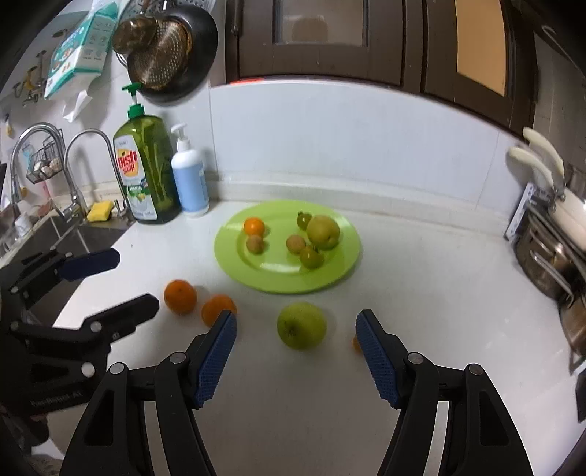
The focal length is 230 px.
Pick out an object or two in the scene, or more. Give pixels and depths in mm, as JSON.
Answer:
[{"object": "green apple", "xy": [301, 324], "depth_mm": 202}, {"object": "green plate", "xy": [227, 253], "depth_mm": 317}]

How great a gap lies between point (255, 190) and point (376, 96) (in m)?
0.30

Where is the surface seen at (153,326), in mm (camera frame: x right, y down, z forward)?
(-179, 94, 231)

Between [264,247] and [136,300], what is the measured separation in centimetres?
24.2

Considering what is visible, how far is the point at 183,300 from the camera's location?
0.23 metres

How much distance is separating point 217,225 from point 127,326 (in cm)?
32.1

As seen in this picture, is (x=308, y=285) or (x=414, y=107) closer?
(x=308, y=285)

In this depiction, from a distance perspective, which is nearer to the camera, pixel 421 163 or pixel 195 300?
pixel 195 300

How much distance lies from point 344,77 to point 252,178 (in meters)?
0.29

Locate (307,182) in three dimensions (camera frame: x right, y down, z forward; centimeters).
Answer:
(2.3, -13.8, 43.2)

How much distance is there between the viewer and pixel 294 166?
41.9 centimetres

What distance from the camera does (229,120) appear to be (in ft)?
1.21

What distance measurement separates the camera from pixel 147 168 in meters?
0.32

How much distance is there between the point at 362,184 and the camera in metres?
0.42

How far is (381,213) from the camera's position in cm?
43.5

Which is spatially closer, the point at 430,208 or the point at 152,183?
the point at 152,183

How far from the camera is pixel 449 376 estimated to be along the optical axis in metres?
0.06

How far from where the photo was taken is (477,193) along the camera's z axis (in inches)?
14.57
